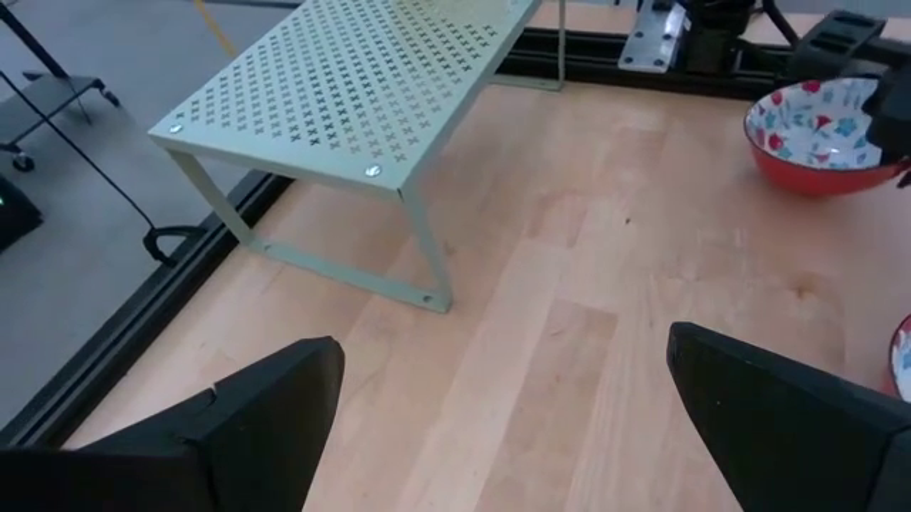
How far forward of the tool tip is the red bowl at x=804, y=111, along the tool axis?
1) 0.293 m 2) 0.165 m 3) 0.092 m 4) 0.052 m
1) 0.293 m
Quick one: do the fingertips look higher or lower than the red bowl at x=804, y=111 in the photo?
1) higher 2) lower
2) lower
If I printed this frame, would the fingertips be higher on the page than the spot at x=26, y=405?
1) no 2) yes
2) yes
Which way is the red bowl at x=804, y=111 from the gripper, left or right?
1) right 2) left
1) right
